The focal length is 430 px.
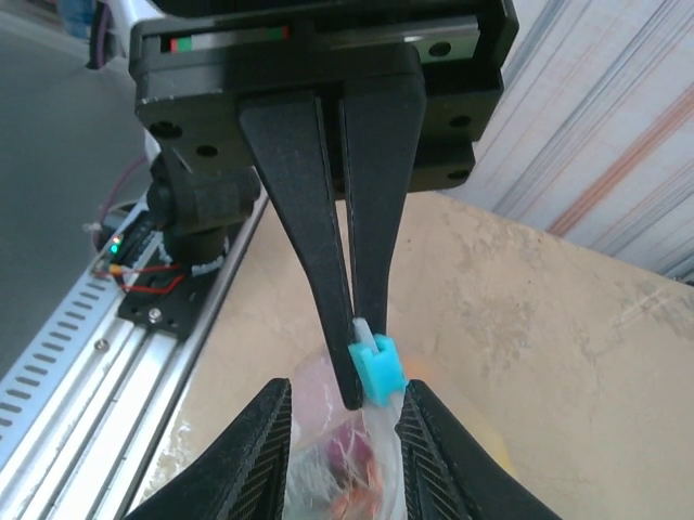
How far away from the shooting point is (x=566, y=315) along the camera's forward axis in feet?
1.885

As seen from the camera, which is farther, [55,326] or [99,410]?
[55,326]

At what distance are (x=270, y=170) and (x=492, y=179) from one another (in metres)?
0.660

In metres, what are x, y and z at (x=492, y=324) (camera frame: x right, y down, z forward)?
(0.184, 0.083, 0.528)

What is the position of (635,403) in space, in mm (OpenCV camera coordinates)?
(357, 179, 518)

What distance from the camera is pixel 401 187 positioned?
0.102m

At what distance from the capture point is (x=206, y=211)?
1.148 feet

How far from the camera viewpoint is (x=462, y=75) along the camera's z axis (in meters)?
0.121

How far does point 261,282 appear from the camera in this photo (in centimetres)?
47.0

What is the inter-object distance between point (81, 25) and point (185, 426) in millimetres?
596

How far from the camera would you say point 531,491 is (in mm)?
414

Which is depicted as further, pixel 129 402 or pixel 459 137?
pixel 129 402

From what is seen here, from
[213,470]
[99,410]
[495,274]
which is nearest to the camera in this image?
[213,470]

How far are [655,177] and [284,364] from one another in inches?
24.17

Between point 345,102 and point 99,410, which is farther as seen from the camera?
point 99,410

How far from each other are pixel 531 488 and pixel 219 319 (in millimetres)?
350

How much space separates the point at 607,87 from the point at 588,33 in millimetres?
82

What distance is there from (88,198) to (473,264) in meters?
0.479

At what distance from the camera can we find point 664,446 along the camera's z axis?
49.2 cm

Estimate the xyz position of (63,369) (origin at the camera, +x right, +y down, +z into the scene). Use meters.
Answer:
(-0.239, 0.096, 0.360)

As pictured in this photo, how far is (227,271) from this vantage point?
18.22 inches

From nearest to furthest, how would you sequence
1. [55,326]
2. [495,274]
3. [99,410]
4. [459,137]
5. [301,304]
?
1. [459,137]
2. [99,410]
3. [55,326]
4. [301,304]
5. [495,274]

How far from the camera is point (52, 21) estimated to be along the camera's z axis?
64.4cm
